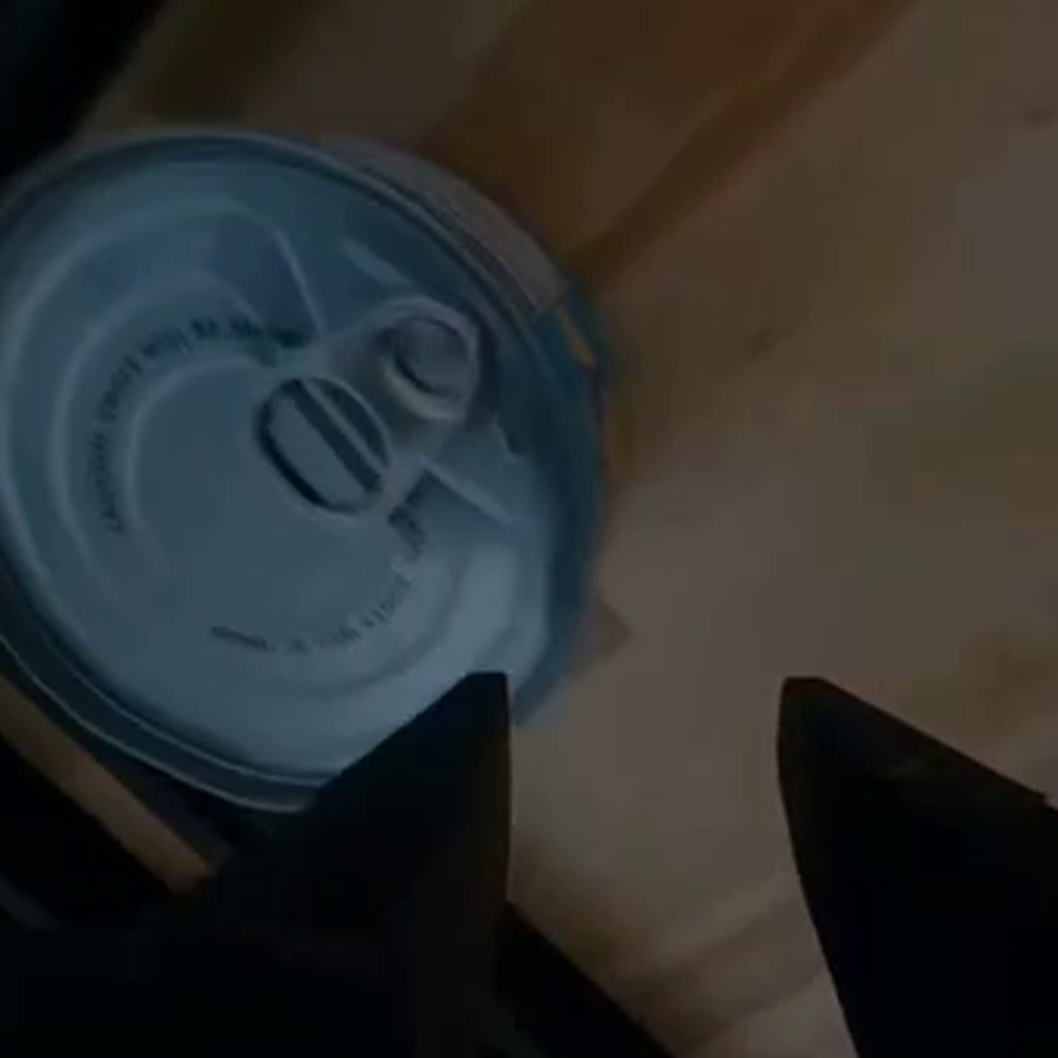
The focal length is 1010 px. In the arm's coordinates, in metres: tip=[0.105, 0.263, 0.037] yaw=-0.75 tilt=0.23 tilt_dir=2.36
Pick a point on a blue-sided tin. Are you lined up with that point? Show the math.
Blue-sided tin: pixel (255, 448)
Spot straight below the gripper: (704, 593)
Error right in the picture ≈ -0.051 m
Error up in the picture ≈ 0.026 m
Picture right, in the arm's axes = (cos(yaw), sin(yaw)) = (cos(-0.75), sin(-0.75)) = (0.732, -0.682)
Picture up, in the arm's axes = (-sin(yaw), cos(yaw)) = (0.682, 0.732)
Move = error right × picture right + error up × picture up = -0.051 × (0.732, -0.682) + 0.026 × (0.682, 0.732) = (-0.020, 0.054) m
Goal = tip + move = (0.105, 0.263) + (-0.020, 0.054) = (0.085, 0.317) m
Distance to move = √((-0.020)² + 0.054²) = 0.058 m
Lined up (within 0.02 m)? 0.058 ≥ 0.02, so no
